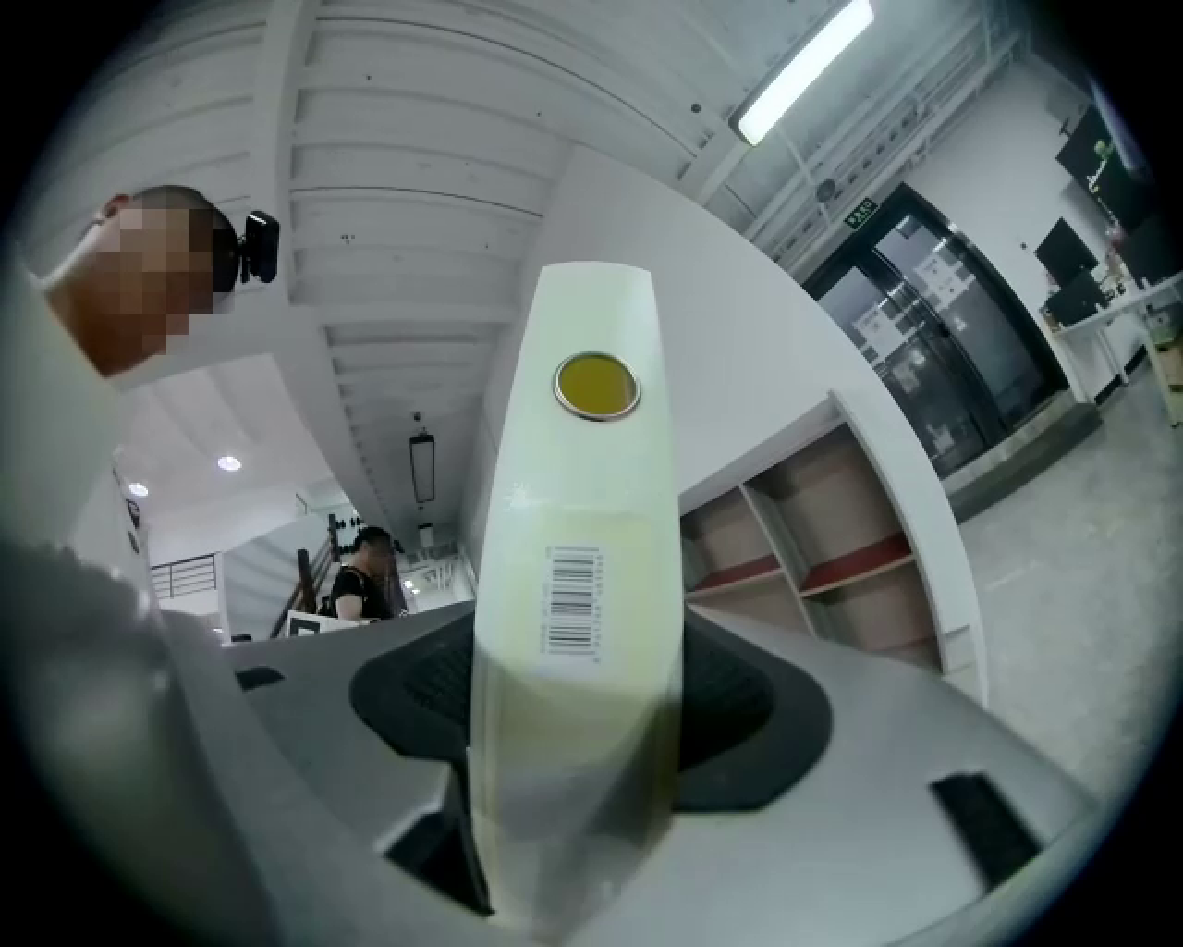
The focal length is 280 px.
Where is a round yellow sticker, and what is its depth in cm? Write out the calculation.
Pixel: (596, 385)
Endpoints: (553, 386), (638, 386)
Size in the image = 638 - 553 = 85 px
Physical size ≈ 3.1 cm
Depth = focal length · physical size / size in the image = 280 · 3.1 / 85 = 10.2 cm
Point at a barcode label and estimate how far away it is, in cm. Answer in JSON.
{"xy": [575, 602], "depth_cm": 7.4}
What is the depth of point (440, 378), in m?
1.946
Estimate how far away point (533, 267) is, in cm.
133.5
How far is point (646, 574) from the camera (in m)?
0.079
